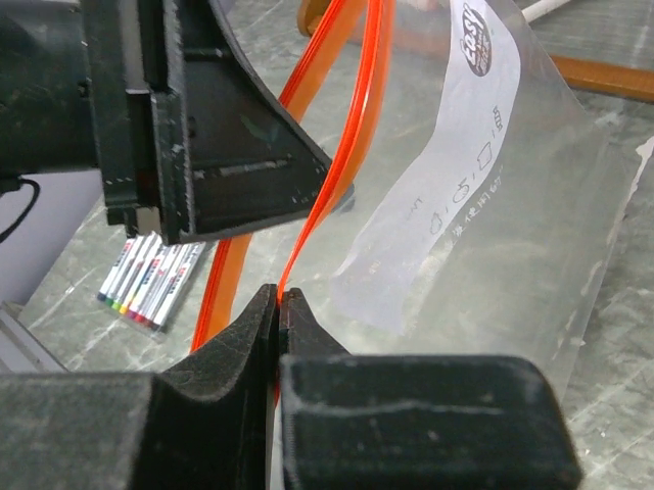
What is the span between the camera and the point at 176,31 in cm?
12.6

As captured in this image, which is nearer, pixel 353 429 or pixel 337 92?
pixel 353 429

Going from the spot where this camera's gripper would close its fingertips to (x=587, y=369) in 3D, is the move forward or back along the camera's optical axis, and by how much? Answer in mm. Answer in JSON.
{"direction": "forward", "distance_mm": 164}

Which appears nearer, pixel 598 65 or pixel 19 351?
pixel 598 65

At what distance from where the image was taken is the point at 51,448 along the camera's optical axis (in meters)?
0.029

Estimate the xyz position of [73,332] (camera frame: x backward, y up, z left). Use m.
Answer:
(-0.463, -0.095, 0.276)

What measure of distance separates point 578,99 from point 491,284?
0.593 feet

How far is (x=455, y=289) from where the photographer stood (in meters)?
0.360

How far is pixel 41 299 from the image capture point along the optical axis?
0.495m

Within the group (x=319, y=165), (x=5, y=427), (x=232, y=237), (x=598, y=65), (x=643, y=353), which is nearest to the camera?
(x=5, y=427)

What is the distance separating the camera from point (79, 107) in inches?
5.11

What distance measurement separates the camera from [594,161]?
364 millimetres

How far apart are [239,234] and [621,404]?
0.285m

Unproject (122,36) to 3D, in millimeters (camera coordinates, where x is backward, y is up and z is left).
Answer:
(-122, 60, 59)

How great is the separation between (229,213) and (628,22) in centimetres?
42.1

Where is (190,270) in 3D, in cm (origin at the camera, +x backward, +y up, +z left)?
(-43.6, -2.5, 13.7)

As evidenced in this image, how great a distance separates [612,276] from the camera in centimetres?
33.0

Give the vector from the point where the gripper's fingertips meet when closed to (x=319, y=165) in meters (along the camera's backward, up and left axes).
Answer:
(-0.033, 0.050, -0.012)

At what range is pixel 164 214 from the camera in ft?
0.461

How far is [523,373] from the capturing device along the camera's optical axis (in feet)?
0.116

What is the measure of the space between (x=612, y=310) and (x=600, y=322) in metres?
0.012

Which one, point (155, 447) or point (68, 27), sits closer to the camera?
point (155, 447)

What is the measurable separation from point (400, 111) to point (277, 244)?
6.90 inches

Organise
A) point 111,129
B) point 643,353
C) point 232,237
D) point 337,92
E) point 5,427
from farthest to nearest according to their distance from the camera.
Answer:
point 337,92 > point 643,353 > point 232,237 > point 111,129 > point 5,427

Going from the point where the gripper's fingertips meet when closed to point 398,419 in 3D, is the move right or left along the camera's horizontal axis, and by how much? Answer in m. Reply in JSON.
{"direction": "right", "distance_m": 0.021}

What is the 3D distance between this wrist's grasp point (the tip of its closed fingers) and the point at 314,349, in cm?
6.2

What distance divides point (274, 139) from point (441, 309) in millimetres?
238
